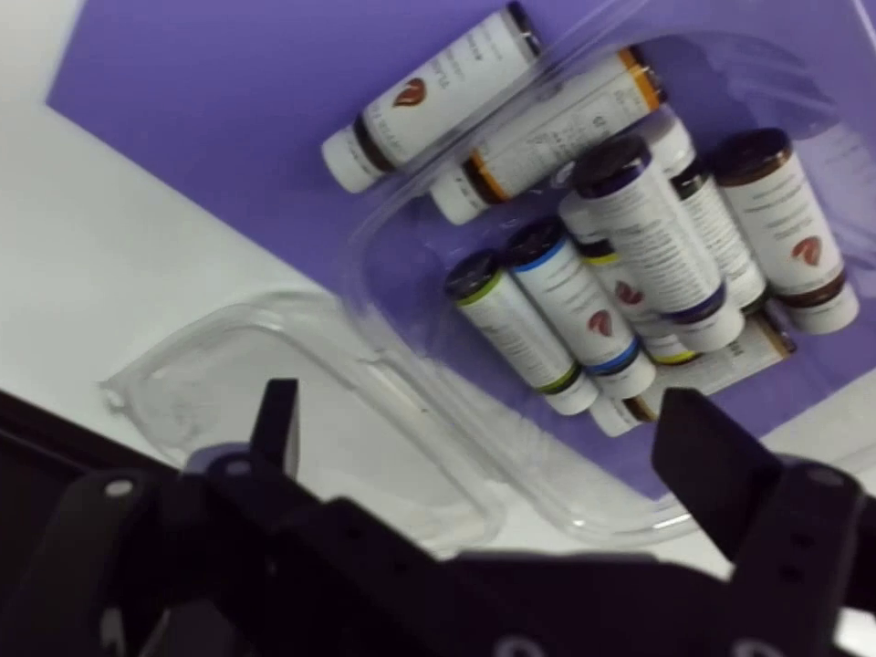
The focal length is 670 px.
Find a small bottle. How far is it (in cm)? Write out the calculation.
Location: (431, 101)
Endpoints: (413, 72), (454, 127)
Apparent size = √((454 − 413)² + (127 − 72)²) = 69 px
Real size ≈ 2.2 cm
Depth = focal length × real size / apparent size = 670 × 2.2 / 69 = 21.4 cm
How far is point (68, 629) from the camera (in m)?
0.08
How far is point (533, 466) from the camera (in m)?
0.34
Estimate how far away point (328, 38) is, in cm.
23.0
